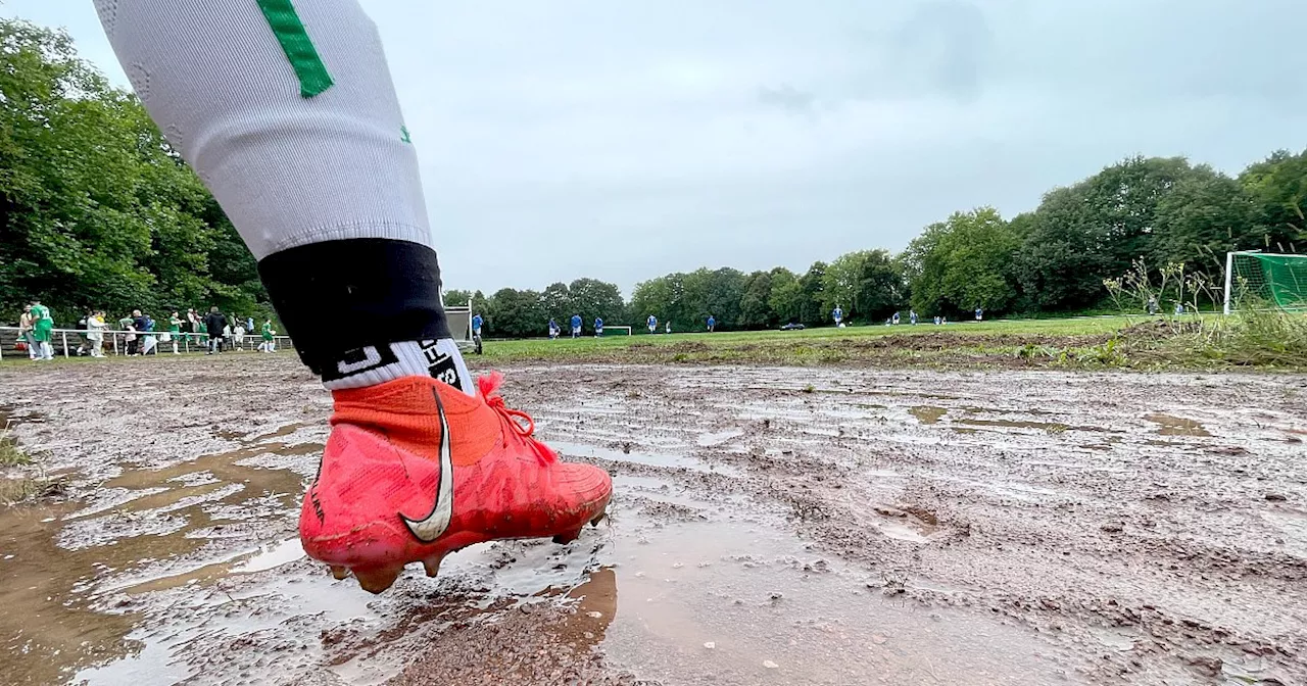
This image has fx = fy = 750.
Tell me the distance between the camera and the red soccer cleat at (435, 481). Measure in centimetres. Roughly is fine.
Maybe 60 cm.
